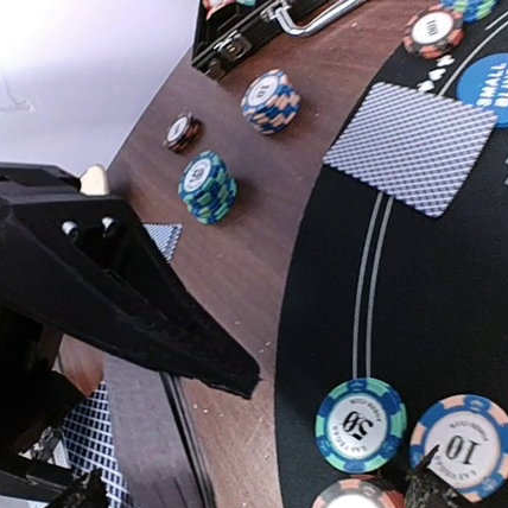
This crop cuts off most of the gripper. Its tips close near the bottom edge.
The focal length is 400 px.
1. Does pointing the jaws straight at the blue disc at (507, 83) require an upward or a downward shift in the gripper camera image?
up
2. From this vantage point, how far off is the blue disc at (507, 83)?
approximately 15.3cm
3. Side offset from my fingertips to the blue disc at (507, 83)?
12.4cm to the right
